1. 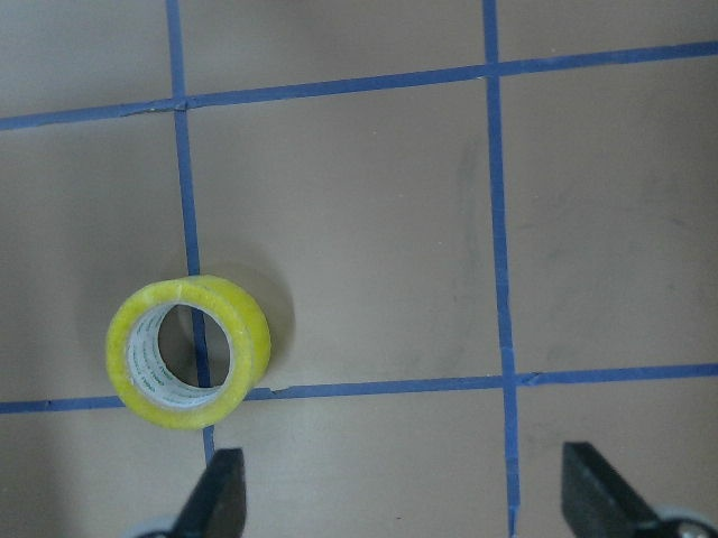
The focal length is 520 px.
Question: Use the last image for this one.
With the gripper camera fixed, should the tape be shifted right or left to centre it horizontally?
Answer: right

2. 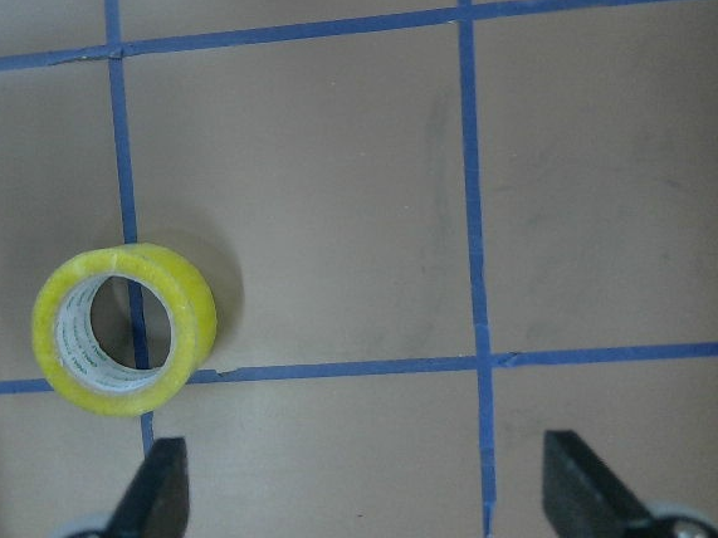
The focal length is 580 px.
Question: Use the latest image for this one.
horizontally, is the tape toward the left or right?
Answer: left

